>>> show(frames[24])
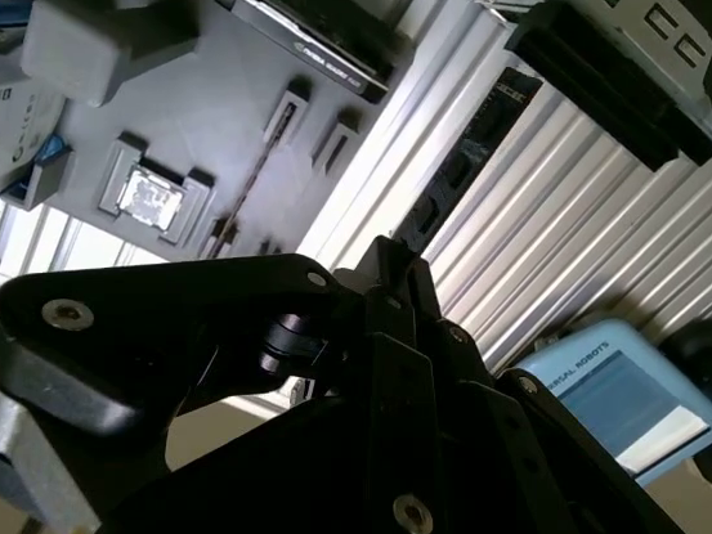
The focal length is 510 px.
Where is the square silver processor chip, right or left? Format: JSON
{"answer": "left"}

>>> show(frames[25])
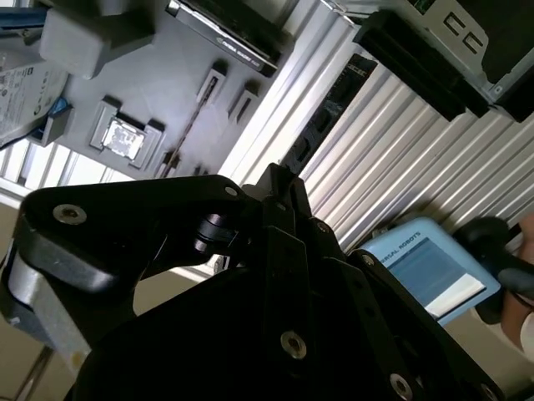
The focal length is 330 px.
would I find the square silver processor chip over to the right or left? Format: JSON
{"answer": "left"}

